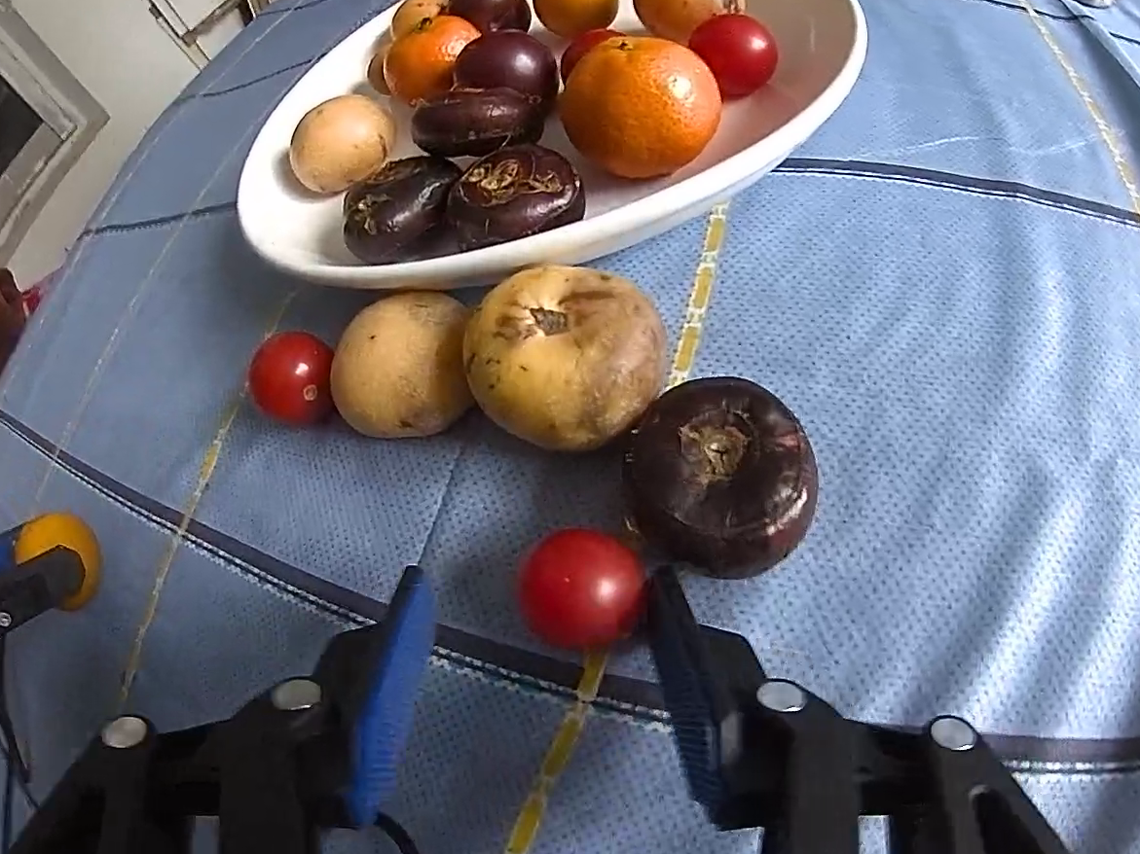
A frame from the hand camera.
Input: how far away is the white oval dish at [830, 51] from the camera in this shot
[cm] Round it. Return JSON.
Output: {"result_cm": 15}
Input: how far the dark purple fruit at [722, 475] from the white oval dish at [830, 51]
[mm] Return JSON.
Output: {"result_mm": 147}
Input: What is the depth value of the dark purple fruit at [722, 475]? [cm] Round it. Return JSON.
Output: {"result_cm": 11}
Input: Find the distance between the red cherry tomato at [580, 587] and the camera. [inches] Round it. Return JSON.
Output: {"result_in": 4}
